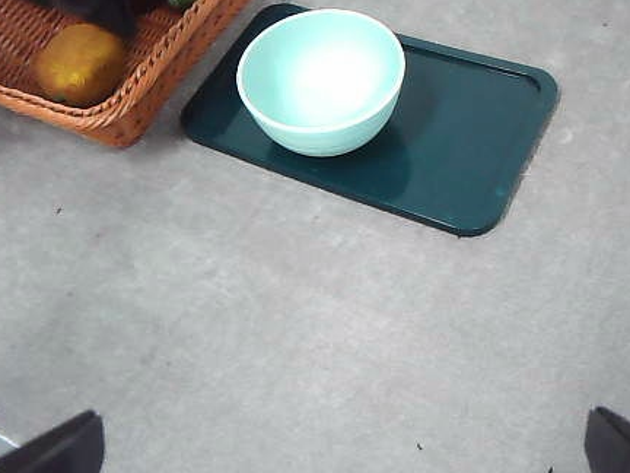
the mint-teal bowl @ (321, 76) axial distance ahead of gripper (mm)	431
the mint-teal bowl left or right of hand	left
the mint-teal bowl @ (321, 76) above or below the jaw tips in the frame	above
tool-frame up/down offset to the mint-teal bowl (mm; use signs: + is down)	-28
